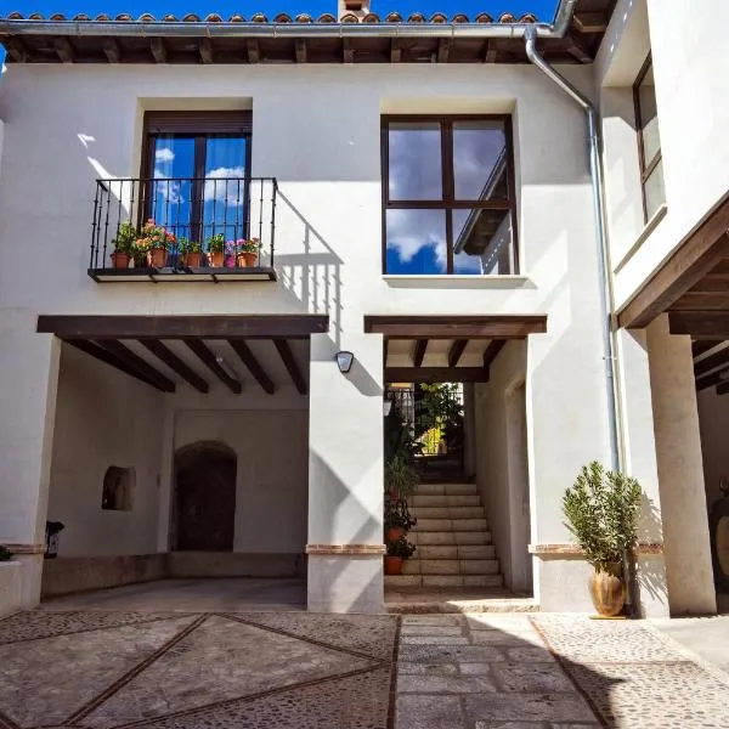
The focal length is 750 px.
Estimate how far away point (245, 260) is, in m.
7.570
